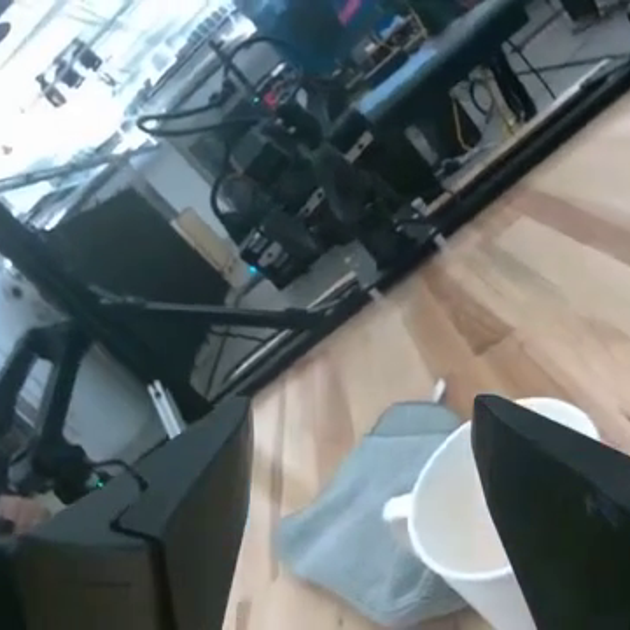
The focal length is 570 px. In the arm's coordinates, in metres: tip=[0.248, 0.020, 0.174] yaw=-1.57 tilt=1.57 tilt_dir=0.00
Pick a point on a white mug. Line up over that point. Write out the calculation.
White mug: pixel (440, 522)
Spot straight below the gripper: below the image
Offset right in the image ≈ -0.034 m
Offset up in the image ≈ 0.104 m
Image right, in the arm's axes = (cos(yaw), sin(yaw)) = (cos(-1.57), sin(-1.57)) = (0.001, -1.000)
Image up, in the arm's axes = (-sin(yaw), cos(yaw)) = (1.000, 0.001)
Move = offset right × image right + offset up × image up = -0.034 × (0.001, -1.000) + 0.104 × (1.000, 0.001) = (0.104, 0.034) m
Goal = tip + move = (0.248, 0.020) + (0.104, 0.034) = (0.352, 0.054) m
Distance to move = √(0.104² + 0.034²) = 0.109 m
Lined up before moving (within 0.02 m)? 0.109 ≥ 0.02, so no
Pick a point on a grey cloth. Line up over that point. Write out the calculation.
Grey cloth: pixel (338, 550)
Spot straight below the gripper: below the image
Offset right in the image ≈ -0.131 m
Offset up in the image ≈ 0.205 m
Image right, in the arm's axes = (cos(yaw), sin(yaw)) = (cos(-1.57), sin(-1.57)) = (0.001, -1.000)
Image up, in the arm's axes = (-sin(yaw), cos(yaw)) = (1.000, 0.001)
Move = offset right × image right + offset up × image up = -0.131 × (0.001, -1.000) + 0.205 × (1.000, 0.001) = (0.205, 0.131) m
Goal = tip + move = (0.248, 0.020) + (0.205, 0.131) = (0.453, 0.151) m
Distance to move = √(0.205² + 0.131²) = 0.243 m
Lined up before moving (within 0.02 m)? 0.243 ≥ 0.02, so no
